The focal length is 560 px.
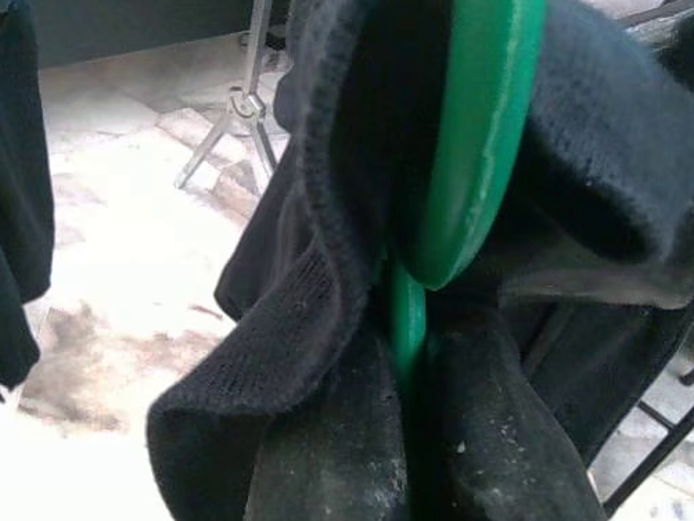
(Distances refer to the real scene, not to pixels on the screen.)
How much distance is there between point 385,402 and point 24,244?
71.2cm

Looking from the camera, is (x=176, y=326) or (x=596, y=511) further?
(x=176, y=326)

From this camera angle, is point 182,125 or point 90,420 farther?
point 182,125

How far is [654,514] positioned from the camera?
2.846 feet

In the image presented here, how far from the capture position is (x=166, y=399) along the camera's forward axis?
69 mm

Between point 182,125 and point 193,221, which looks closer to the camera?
point 193,221

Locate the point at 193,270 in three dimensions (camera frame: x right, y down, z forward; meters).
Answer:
(-0.285, 0.020, 1.032)

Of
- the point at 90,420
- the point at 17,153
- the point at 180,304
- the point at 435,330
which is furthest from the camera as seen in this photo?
the point at 180,304

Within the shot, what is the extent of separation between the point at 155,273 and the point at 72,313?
15.6 centimetres

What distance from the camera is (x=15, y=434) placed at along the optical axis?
2.480 ft

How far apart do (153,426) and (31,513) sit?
0.788 meters

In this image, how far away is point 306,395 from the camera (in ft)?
0.196

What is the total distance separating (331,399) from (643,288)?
2.16 inches

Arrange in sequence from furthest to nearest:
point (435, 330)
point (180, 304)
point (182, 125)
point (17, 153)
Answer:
point (182, 125) > point (180, 304) > point (17, 153) > point (435, 330)

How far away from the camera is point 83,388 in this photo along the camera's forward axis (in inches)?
32.43

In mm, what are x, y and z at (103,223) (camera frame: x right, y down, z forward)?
(-466, -69, 1066)

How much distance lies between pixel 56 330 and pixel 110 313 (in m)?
0.084

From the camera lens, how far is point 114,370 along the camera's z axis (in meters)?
0.854

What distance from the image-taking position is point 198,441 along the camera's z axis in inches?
2.76

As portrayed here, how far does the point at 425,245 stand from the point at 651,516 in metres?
1.024

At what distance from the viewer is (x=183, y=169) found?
3.881 feet

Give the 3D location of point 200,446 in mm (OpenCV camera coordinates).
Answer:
(-19, 24, 70)

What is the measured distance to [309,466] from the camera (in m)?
0.053
